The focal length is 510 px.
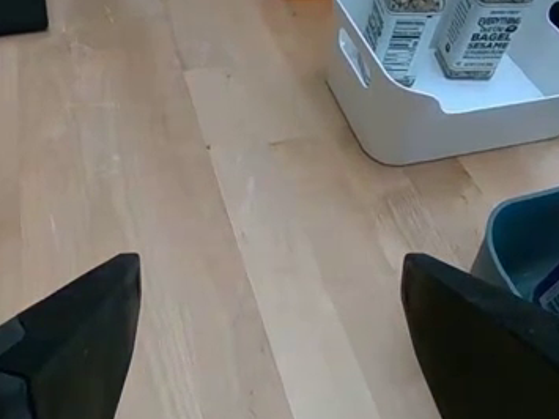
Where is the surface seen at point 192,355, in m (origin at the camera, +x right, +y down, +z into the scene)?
(-0.051, 0.085, 0.298)

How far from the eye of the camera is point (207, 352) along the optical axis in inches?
11.81

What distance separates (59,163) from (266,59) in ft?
0.676

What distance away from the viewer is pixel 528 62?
464mm

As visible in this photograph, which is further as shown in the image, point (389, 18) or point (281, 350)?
point (389, 18)

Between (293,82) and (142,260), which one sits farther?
(293,82)

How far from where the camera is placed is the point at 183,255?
334mm

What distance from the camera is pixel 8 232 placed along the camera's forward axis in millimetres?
327

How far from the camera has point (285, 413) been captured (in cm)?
28.6

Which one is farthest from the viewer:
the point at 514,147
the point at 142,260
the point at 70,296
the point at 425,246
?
the point at 514,147

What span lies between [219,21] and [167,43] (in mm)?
60

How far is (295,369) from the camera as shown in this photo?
0.987 ft

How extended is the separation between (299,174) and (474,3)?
19.1 cm

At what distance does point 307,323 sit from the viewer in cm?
31.8

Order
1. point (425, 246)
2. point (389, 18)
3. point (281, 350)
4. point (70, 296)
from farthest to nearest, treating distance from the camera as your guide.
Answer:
point (389, 18) → point (425, 246) → point (281, 350) → point (70, 296)

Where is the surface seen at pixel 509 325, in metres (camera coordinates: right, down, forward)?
(0.032, 0.016, 0.076)

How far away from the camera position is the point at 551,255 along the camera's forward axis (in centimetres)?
35.1

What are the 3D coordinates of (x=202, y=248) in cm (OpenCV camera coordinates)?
(-5.2, 2.6, 33.9)

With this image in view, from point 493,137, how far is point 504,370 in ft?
1.170

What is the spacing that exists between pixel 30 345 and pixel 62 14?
48.7cm

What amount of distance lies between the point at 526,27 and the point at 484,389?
45.4 cm

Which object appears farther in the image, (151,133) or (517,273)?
(151,133)

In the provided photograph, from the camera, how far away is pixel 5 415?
5.3 cm
